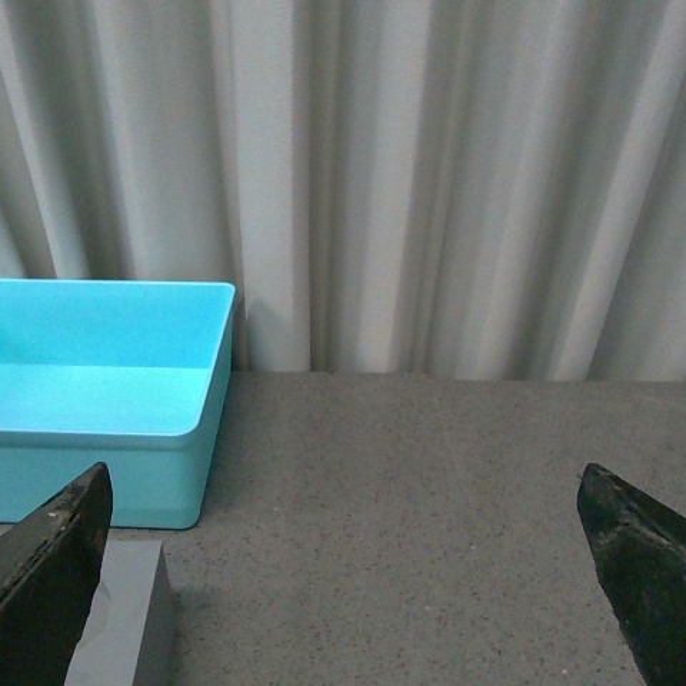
> What forward distance along the gripper's pointing direction separates the fingertips from the blue box @ column 16, row 472? I need it in mm. Reply in plain English.
Only counting the approach direction, the blue box @ column 16, row 472 is forward of the fingertip plane by 222 millimeters.
> how far sideways is the blue box @ column 16, row 472 from the tool tip
I need it in mm. Reply in plain English.
With respect to the gripper tips, the lateral displacement of the blue box @ column 16, row 472 is 197 millimeters left.
